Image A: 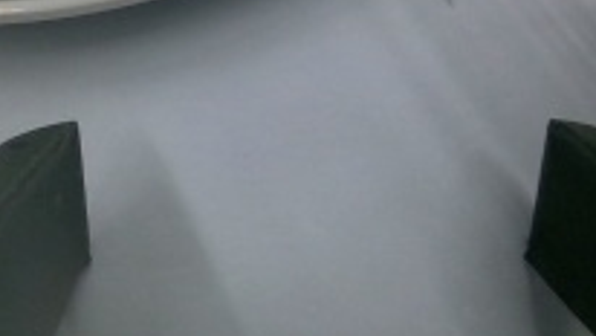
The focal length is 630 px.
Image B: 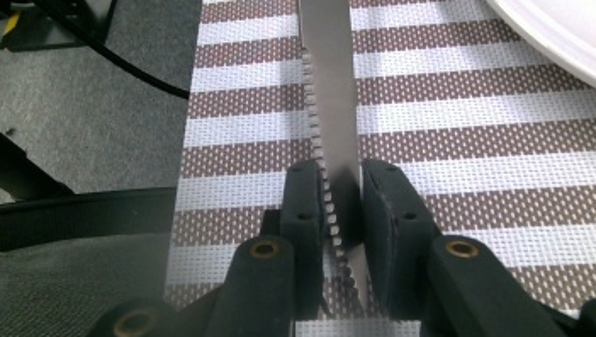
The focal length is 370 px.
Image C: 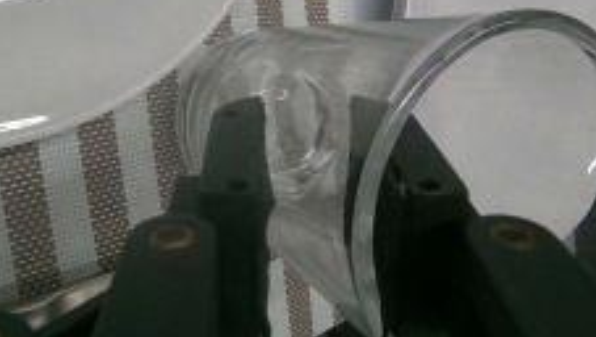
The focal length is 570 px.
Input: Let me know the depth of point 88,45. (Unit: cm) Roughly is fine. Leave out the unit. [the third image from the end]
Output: 12
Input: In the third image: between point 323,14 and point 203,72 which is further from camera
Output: point 323,14
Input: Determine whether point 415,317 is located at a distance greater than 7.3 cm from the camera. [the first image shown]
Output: yes
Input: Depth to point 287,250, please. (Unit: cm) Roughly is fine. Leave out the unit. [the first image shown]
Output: 11
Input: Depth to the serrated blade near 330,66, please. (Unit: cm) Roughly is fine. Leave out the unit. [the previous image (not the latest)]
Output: 10
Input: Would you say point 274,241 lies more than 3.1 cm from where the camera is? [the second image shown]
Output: yes
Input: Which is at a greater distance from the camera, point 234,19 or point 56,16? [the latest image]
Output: point 234,19
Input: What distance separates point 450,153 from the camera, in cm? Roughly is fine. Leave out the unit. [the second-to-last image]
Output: 12
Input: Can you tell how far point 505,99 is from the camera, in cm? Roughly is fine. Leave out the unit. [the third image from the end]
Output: 12
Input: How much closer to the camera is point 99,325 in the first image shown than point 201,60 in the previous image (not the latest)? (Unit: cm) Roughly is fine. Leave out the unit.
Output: 4
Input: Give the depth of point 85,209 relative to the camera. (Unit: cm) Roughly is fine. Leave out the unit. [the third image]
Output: 16
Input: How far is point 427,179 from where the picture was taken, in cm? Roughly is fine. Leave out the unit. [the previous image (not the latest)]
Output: 11
